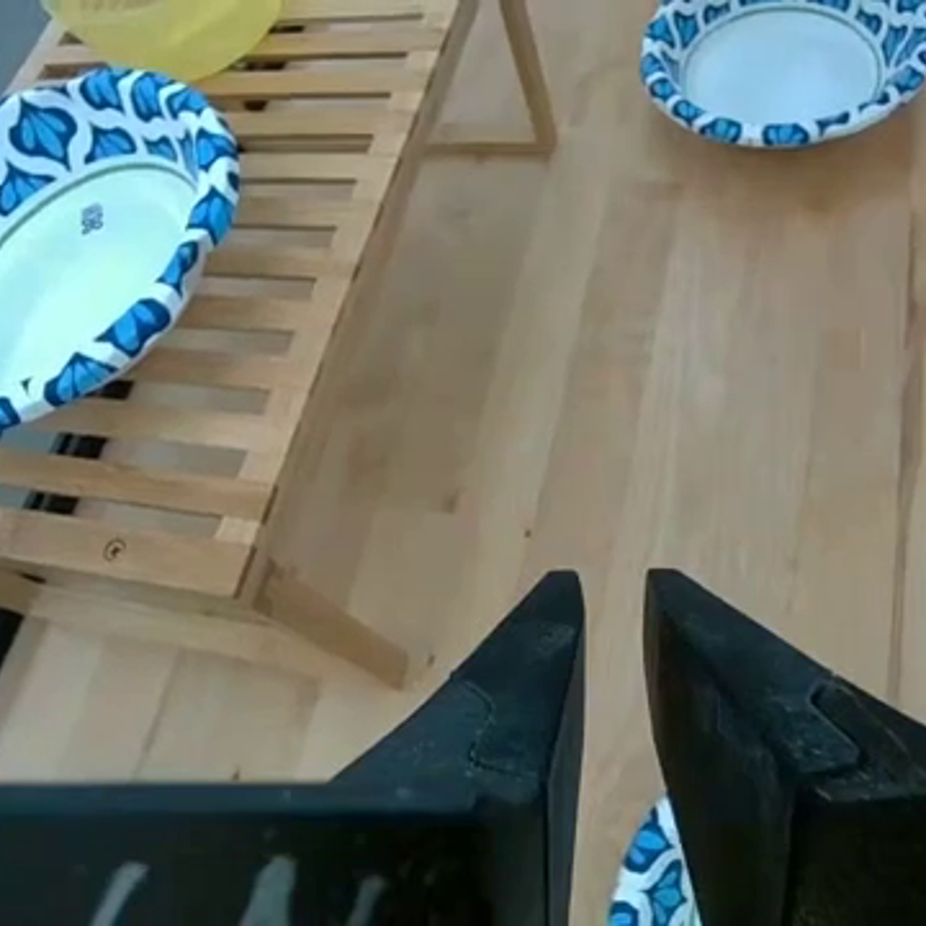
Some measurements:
the blue-patterned dish near (27, 245) forward distance from tips along the approach axis ... 30.8 cm
the yellow bowl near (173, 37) distance (gripper tips) ... 40.4 cm
planar TCP move to the blue-patterned dish near (27, 245) ... 25.7 cm to the left; 2.2 cm up
